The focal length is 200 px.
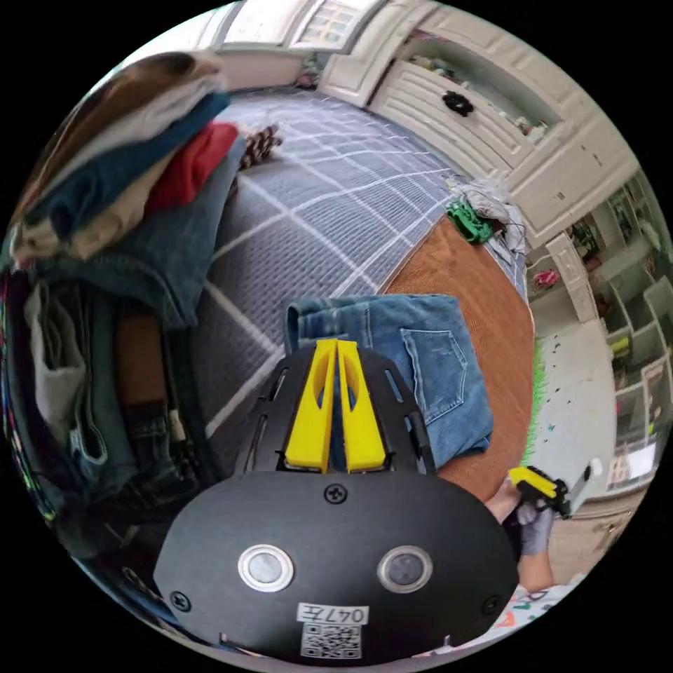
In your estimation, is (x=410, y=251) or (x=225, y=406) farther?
(x=410, y=251)

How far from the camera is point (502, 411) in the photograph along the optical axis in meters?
0.510

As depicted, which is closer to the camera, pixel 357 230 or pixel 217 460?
pixel 217 460

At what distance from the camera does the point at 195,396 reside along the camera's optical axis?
242 mm

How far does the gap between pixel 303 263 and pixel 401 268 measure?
0.884 ft

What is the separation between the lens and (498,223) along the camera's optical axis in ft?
3.066

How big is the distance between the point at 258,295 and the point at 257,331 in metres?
0.070

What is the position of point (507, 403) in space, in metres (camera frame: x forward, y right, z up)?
(0.536, 0.611, -0.217)

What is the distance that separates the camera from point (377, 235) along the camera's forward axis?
512mm

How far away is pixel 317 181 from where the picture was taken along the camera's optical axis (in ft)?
1.688

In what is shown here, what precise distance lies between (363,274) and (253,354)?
29.5cm

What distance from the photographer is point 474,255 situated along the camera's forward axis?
0.735m

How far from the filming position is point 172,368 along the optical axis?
22.8 cm

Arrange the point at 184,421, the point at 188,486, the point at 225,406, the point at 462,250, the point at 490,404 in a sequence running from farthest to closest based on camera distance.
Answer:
the point at 462,250 → the point at 490,404 → the point at 225,406 → the point at 184,421 → the point at 188,486

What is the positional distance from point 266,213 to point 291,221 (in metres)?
0.068

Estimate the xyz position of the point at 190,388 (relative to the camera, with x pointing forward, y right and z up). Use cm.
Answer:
(24.1, -22.1, -6.8)

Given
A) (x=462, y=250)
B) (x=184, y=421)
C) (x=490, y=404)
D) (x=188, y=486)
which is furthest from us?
(x=462, y=250)

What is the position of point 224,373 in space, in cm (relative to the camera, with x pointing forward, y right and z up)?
(27.3, -17.6, -4.7)

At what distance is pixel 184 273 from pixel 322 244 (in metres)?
0.308

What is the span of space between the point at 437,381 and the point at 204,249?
50.0 cm

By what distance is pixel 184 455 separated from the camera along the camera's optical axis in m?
0.184

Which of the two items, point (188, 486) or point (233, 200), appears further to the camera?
point (233, 200)

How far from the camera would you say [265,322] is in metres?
0.322
